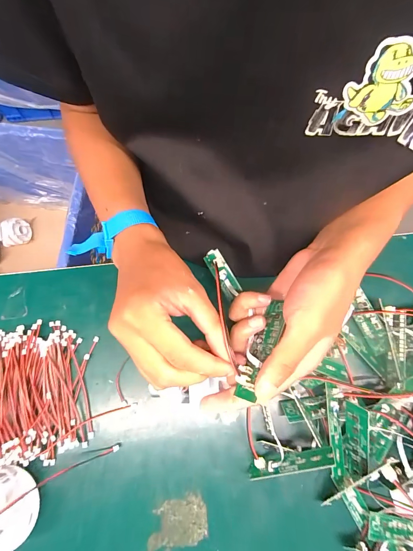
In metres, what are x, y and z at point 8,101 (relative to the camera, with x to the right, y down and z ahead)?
(-0.746, -0.656, 1.084)

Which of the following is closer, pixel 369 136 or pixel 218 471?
pixel 369 136

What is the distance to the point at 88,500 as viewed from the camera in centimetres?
27.4

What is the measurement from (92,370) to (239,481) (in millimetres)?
184

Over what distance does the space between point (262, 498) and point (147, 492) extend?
0.365 feet

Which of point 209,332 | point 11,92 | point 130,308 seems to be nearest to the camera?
point 130,308

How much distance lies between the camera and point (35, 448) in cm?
27.7

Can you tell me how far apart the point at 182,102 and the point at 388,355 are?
319 millimetres

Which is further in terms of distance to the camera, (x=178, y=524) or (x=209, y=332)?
(x=178, y=524)

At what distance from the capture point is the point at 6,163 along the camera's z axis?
657 millimetres

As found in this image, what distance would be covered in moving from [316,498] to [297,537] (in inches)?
1.55

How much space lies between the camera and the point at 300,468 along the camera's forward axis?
0.824ft

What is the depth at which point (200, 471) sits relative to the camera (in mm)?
283

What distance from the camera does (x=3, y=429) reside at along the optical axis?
26.5cm

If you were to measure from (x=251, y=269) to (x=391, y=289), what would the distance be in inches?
6.80

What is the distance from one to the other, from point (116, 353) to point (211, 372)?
15.2 cm

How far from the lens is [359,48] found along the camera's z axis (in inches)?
6.39

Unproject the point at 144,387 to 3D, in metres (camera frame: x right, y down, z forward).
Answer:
(-0.064, 0.117, 0.300)

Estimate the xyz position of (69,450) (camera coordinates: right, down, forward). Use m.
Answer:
(-0.134, 0.170, 0.280)

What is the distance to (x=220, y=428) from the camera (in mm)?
290

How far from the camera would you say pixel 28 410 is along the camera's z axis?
0.280m

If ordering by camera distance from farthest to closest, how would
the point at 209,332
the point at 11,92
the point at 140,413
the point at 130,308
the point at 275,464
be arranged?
the point at 11,92
the point at 140,413
the point at 275,464
the point at 209,332
the point at 130,308
